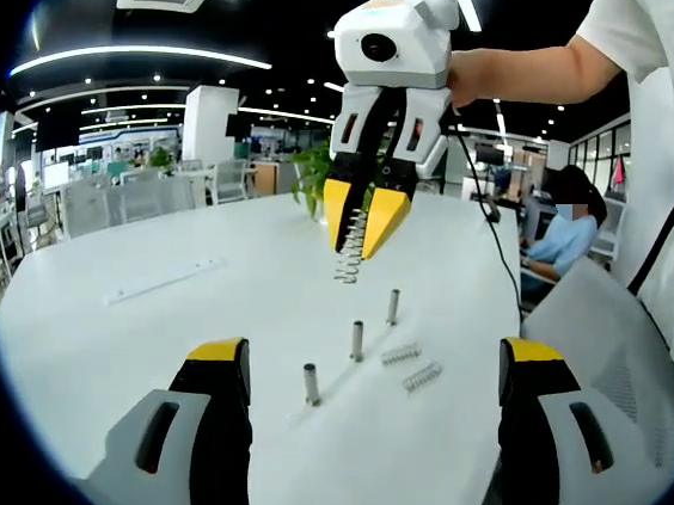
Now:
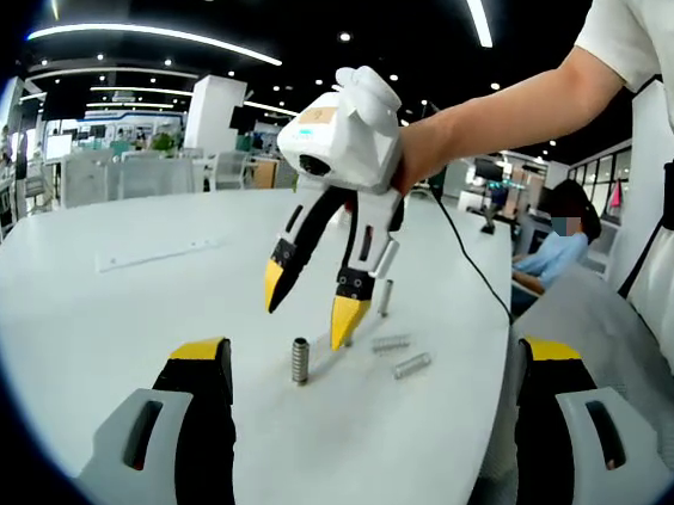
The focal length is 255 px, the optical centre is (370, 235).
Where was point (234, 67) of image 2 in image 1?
[224, 75]
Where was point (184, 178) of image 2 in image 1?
[184, 194]
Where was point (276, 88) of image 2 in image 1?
[269, 92]
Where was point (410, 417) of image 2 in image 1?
[420, 429]
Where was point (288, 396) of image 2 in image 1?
[302, 418]
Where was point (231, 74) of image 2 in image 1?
[222, 82]
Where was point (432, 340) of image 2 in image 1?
[440, 348]
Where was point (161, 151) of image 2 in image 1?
[160, 166]
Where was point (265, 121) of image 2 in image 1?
[261, 124]
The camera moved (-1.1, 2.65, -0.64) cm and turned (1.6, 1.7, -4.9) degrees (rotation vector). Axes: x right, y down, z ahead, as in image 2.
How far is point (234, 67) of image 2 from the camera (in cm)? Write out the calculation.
Same point in image 1: (224, 75)
Lens distortion: too large to triangulate
Estimated depth: about 370.0 cm
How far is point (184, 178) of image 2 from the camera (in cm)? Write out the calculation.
Same point in image 1: (184, 194)
Lens distortion: too large to triangulate
Estimated depth: about 88.7 cm
